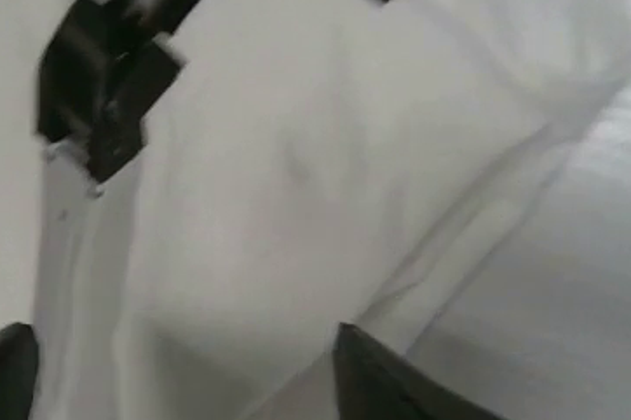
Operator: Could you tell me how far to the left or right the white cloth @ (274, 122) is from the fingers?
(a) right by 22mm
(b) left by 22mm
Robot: a
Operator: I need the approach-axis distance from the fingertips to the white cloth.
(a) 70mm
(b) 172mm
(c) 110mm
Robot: a
